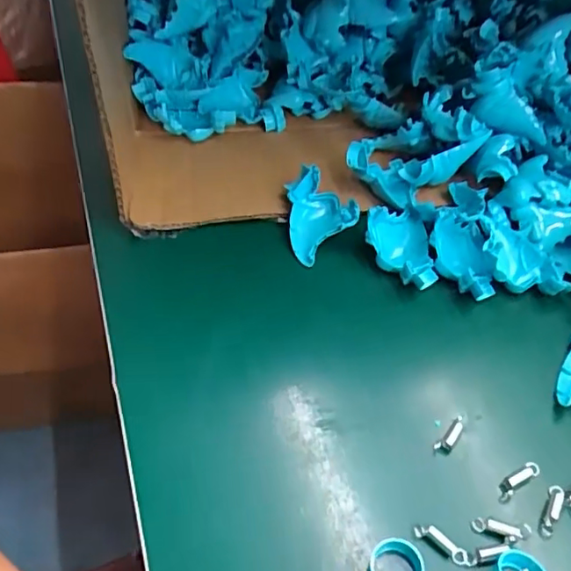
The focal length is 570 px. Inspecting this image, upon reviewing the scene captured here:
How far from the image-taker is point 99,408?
0.96 m

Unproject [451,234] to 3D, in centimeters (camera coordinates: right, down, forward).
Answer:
(12.1, -3.8, 41.1)

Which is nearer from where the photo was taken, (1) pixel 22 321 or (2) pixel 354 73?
(2) pixel 354 73

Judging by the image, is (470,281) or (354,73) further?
(354,73)

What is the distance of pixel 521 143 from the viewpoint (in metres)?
0.45

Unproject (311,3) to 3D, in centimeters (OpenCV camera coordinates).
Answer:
(2.5, -26.7, 54.1)

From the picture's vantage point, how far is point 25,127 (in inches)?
44.12

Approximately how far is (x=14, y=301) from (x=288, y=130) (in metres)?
0.52

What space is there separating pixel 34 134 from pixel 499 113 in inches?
37.82

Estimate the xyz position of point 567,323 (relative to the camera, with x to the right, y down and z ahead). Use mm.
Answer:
(208, 28, 409)

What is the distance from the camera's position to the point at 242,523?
62.6 cm

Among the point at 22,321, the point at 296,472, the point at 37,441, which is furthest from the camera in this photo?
the point at 37,441

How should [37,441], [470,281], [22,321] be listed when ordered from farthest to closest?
1. [37,441]
2. [22,321]
3. [470,281]

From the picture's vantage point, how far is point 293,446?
23.06 inches

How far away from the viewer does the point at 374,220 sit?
406 millimetres

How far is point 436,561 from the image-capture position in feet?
0.92

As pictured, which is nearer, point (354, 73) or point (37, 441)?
point (354, 73)

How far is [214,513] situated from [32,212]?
873mm

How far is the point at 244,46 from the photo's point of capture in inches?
21.58

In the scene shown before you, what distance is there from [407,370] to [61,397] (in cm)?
65.5

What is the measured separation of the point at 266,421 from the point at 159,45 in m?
0.38

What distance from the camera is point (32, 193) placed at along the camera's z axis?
123.0 centimetres
